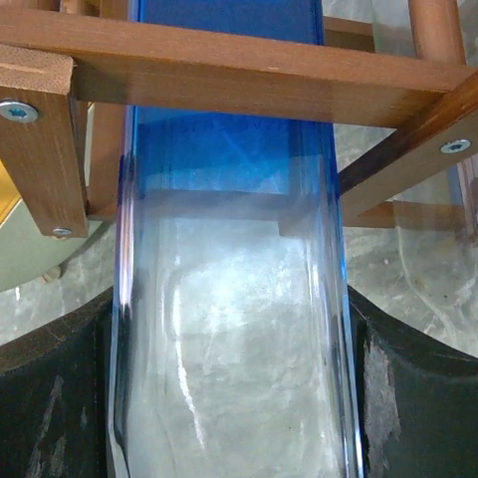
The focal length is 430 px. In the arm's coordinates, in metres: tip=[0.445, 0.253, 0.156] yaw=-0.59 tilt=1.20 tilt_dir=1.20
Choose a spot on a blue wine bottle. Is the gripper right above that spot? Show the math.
Blue wine bottle: at (226, 300)
Spot straight below the gripper: (241, 291)
Gap right in the image ~ 0.016 m (measured in the arm's xy plane; from this camera angle, the point appears left of the landing spot)
Gap up in the image ~ -0.008 m
Image right, in the arm's axes = (cos(yaw), sin(yaw)) = (cos(-0.59), sin(-0.59)) = (0.831, -0.556)
Image up, in the arm's axes = (-sin(yaw), cos(yaw)) = (0.556, 0.831)
Move = gap right * image right + gap up * image up = 0.016 * (0.831, -0.556) + (-0.008) * (0.556, 0.831) = (0.009, -0.016) m
New position = tip + move = (0.445, 0.253) + (0.009, -0.016) = (0.454, 0.237) m
Distance to move = sqrt(0.009**2 + (-0.016)**2) = 0.018 m
Lined up (within 0.02 m)? 0.018 < 0.02, so yes
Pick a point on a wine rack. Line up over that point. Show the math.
Wine rack: at (206, 73)
Spot straight below the gripper: (241, 291)
Gap right in the image ~ 0.028 m (measured in the arm's xy plane; from this camera angle, the point appears left of the landing spot)
Gap up in the image ~ 0.038 m
Image right, in the arm's axes = (cos(yaw), sin(yaw)) = (cos(-0.59), sin(-0.59)) = (0.831, -0.556)
Image up, in the arm's axes = (-sin(yaw), cos(yaw)) = (0.556, 0.831)
Move = gap right * image right + gap up * image up = 0.028 * (0.831, -0.556) + 0.038 * (0.556, 0.831) = (0.044, 0.016) m
New position = tip + move = (0.445, 0.253) + (0.044, 0.016) = (0.489, 0.269) m
Distance to move = sqrt(0.044**2 + 0.016**2) = 0.047 m
Already lined up (within 0.02 m)? 0.047 >= 0.02, so no
